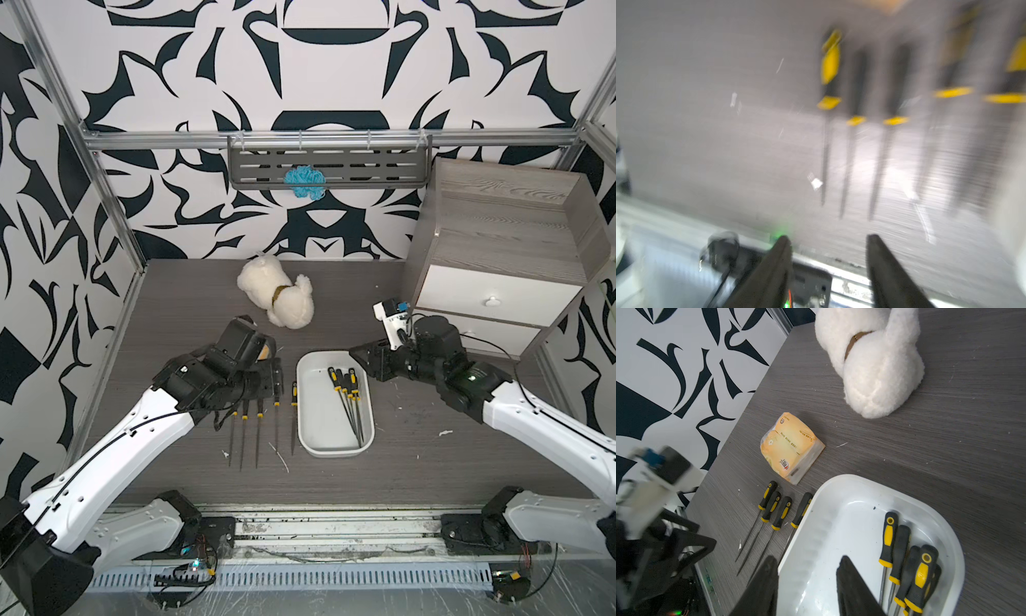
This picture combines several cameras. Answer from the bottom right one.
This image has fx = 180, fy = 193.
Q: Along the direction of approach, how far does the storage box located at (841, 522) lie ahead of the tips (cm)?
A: Roughly 13.9 centimetres ahead of the tips.
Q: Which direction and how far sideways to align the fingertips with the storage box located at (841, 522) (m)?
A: Around 0.044 metres to the right.
